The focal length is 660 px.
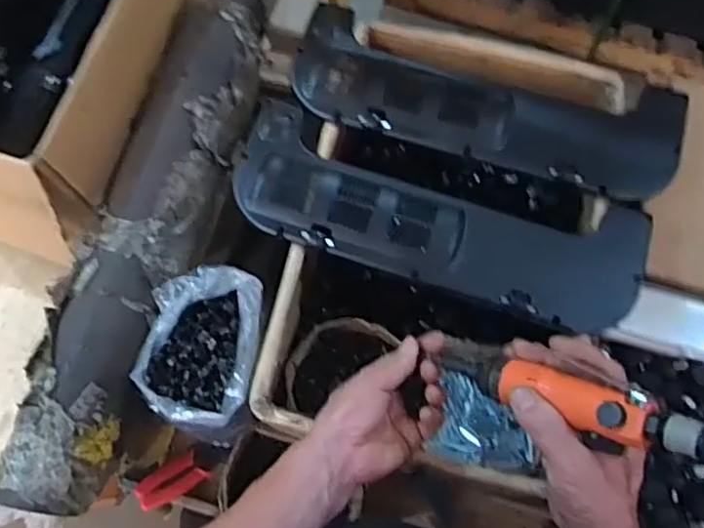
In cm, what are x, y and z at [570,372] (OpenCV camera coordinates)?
(17.4, 8.7, 53.8)

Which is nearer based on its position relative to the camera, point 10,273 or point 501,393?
point 501,393

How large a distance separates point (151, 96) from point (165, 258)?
0.726ft

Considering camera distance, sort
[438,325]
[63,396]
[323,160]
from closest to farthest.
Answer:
[63,396]
[323,160]
[438,325]

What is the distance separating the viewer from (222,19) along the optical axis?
33.25 inches

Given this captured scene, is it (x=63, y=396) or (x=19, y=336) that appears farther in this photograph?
(x=19, y=336)

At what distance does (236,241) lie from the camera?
1.035 metres

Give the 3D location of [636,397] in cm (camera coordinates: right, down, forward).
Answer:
(20.2, 9.6, 48.4)

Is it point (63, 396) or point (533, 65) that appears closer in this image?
point (63, 396)

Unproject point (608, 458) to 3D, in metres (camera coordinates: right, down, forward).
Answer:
(0.190, 0.144, 0.503)

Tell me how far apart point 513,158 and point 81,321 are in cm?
53.7

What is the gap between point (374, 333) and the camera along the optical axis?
84.9 centimetres

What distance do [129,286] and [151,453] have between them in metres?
0.265

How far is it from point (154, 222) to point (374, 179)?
10.42 inches

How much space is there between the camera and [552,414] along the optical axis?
51.1 cm

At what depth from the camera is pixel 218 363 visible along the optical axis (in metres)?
0.752

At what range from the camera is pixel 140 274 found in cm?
75.5

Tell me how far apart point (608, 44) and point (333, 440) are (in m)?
1.600

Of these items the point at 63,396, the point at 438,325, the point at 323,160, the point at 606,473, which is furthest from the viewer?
the point at 438,325

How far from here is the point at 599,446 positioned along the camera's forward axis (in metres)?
0.501

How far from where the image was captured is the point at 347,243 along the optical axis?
2.455ft

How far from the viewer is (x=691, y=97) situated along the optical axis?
2.824ft

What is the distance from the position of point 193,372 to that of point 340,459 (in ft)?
0.815
